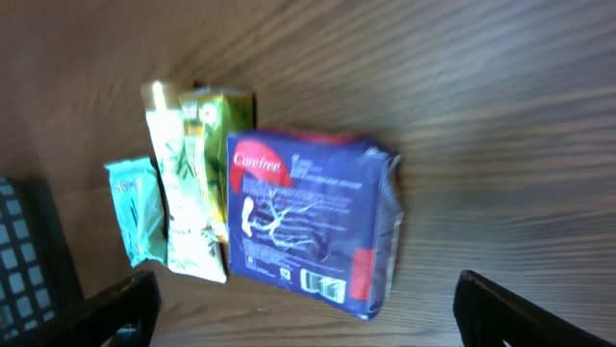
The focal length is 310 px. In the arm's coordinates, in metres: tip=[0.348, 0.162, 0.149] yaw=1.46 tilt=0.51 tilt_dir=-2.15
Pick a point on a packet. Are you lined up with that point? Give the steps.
Packet: pixel (133, 181)
Going straight down, the gripper lands at: (387, 195)
Error right in the picture ≈ -0.292 m
Error up in the picture ≈ -0.032 m (measured parallel to the ground, though from here the point appears above the landing spot)
Picture right, in the arm's axes = (cos(yaw), sin(yaw)) = (cos(1.46), sin(1.46)) = (0.111, 0.994)
Picture up, in the arm's axes = (-sin(yaw), cos(yaw)) = (-0.994, 0.111)
Move = error right × picture right + error up × picture up = -0.292 × (0.111, 0.994) + (-0.032) × (-0.994, 0.111) = (-0.001, -0.294) m
New position = tip + move = (0.348, 0.162) + (-0.001, -0.294) = (0.347, -0.132) m
Distance to move = √((-0.001)² + (-0.294)²) = 0.294 m
Lined up (within 0.02 m)? 0.294 ≥ 0.02, so no
